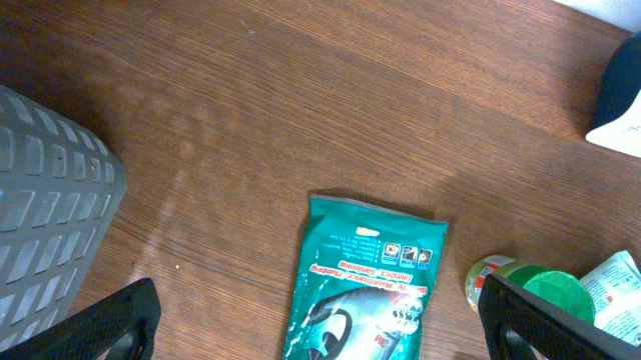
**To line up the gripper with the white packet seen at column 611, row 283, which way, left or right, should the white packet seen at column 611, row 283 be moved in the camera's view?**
Left.

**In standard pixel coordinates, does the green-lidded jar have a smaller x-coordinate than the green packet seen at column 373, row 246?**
No.

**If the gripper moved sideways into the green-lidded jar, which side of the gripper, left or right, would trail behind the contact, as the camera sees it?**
Left.

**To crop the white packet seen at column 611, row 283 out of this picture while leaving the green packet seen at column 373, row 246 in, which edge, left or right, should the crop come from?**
Right.

